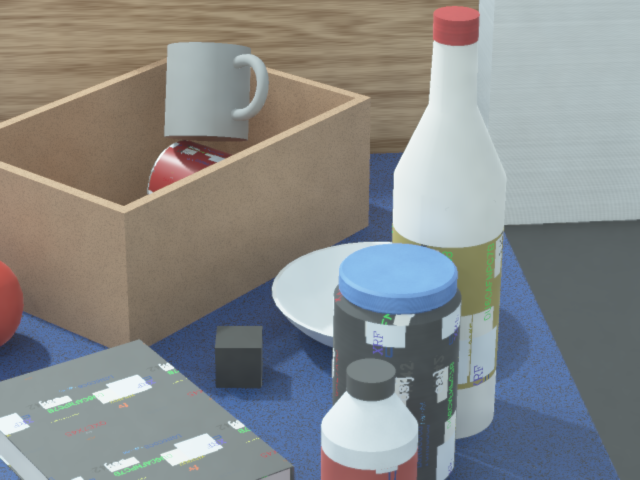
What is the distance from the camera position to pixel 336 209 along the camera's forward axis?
156.6 centimetres

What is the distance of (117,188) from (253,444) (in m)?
0.448

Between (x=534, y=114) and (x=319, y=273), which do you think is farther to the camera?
(x=534, y=114)

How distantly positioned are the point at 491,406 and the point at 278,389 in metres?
0.160

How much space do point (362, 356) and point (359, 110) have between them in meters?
0.410

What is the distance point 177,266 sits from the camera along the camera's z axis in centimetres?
141.6

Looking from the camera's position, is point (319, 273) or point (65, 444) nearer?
point (65, 444)

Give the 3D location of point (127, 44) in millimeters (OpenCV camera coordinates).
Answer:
(-178, -181, 1706)

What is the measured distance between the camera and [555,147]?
3293mm

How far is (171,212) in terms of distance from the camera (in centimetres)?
139.2

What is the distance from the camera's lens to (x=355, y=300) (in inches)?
46.37

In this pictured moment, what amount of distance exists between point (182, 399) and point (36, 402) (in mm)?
102

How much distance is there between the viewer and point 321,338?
1.371 meters

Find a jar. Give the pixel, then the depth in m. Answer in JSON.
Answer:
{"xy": [407, 333], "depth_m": 1.171}

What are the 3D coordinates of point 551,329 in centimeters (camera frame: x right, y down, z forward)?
(37.7, 14.6, 300.0)

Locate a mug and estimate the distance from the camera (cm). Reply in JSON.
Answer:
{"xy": [212, 91], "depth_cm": 152.7}

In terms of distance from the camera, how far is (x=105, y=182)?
1.614 metres

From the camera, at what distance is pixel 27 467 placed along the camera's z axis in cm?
123.5
